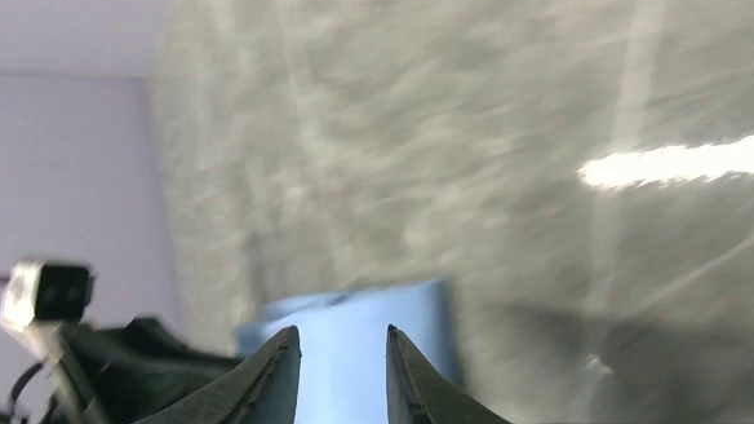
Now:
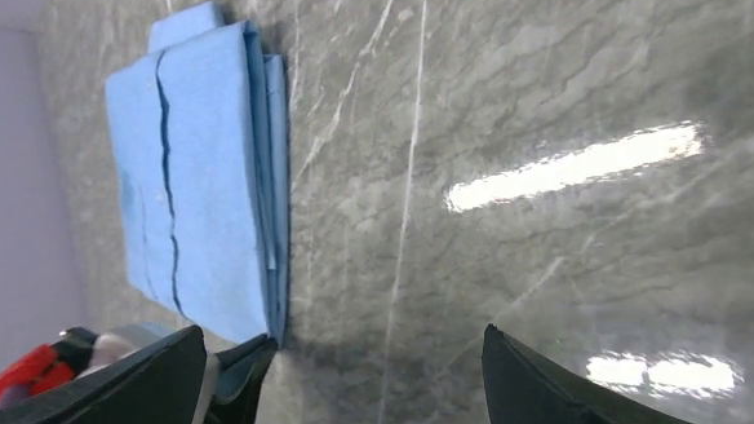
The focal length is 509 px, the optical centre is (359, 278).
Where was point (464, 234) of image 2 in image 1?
out of view
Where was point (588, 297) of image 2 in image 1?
out of view
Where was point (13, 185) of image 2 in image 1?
[123, 247]
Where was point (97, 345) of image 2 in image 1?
moved
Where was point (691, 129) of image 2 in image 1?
out of view
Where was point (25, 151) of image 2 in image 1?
[133, 211]
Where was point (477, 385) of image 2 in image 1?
out of view
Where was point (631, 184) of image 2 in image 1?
out of view
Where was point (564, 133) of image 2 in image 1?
out of view
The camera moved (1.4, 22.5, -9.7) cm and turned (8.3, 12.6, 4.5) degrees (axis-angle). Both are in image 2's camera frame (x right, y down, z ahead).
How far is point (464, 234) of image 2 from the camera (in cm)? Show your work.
In image 1: out of view, so can't triangulate
Estimated depth ≈ 23.1 cm
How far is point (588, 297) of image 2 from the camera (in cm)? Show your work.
In image 1: out of view, so can't triangulate
Estimated depth ≈ 19.3 cm
